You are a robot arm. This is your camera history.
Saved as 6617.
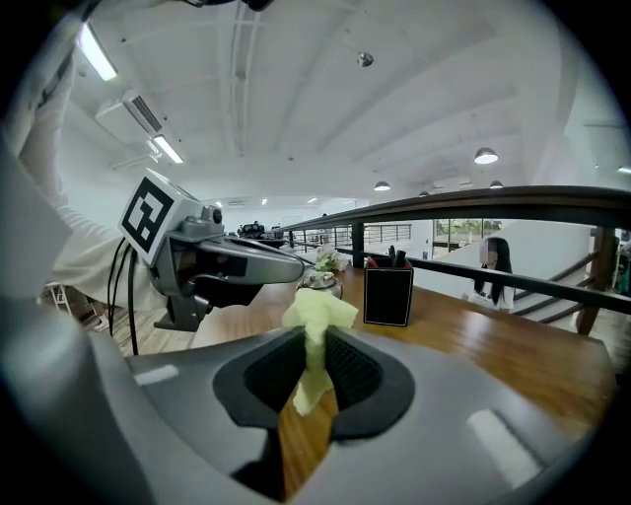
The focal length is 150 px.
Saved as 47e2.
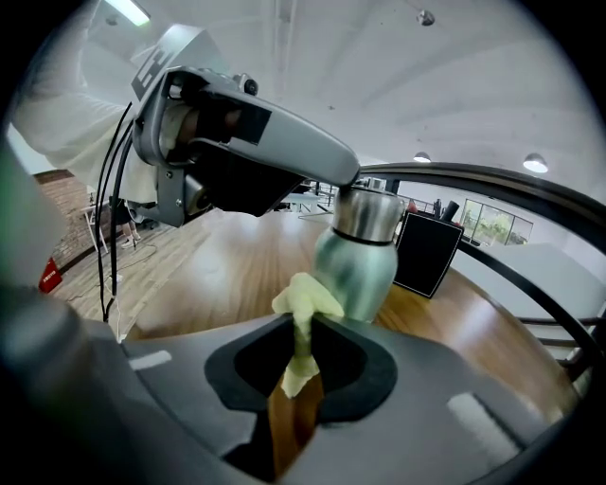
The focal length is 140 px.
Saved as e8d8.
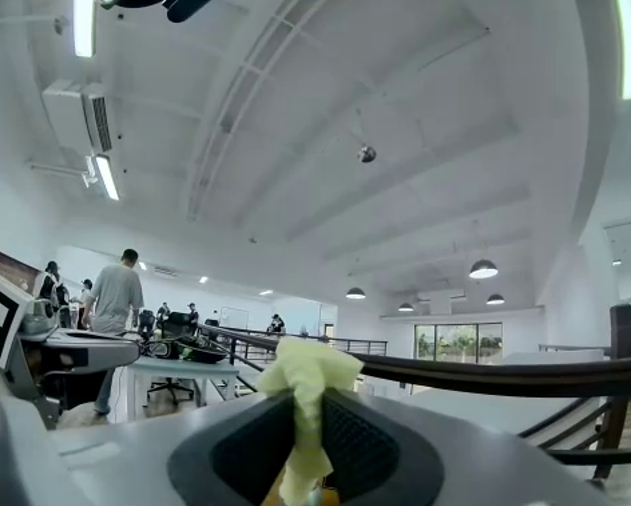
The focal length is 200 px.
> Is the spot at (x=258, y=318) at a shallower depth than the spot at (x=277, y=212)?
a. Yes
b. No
b. No
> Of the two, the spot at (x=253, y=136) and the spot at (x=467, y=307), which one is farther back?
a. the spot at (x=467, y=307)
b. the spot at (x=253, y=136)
a. the spot at (x=467, y=307)
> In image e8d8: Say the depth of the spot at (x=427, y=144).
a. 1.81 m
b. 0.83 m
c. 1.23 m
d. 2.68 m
d. 2.68 m
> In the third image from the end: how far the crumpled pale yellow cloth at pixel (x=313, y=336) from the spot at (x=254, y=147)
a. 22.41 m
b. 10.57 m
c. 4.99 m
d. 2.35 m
c. 4.99 m
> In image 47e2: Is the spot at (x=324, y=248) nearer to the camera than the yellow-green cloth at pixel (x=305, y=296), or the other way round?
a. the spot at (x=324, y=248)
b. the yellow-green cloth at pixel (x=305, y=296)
b. the yellow-green cloth at pixel (x=305, y=296)
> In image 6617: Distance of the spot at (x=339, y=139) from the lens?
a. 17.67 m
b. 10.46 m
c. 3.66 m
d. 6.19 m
c. 3.66 m
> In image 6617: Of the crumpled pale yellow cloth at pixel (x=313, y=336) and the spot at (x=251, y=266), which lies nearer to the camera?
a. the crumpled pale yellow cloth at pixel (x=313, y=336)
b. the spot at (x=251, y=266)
a. the crumpled pale yellow cloth at pixel (x=313, y=336)
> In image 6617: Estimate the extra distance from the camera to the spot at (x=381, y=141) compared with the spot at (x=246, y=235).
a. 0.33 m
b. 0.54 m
b. 0.54 m
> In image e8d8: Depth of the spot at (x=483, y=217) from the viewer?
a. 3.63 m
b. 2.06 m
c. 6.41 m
a. 3.63 m
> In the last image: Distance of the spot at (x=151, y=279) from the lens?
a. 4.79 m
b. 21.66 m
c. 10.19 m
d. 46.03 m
a. 4.79 m
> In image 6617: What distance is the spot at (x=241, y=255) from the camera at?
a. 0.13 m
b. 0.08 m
a. 0.13 m
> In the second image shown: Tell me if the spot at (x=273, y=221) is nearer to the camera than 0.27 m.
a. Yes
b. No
b. No
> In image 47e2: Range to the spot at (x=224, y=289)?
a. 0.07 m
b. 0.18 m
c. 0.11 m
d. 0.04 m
b. 0.18 m
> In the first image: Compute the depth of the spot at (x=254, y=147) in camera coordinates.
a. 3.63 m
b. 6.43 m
a. 3.63 m
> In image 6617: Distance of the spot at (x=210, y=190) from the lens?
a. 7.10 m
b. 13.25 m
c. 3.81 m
c. 3.81 m
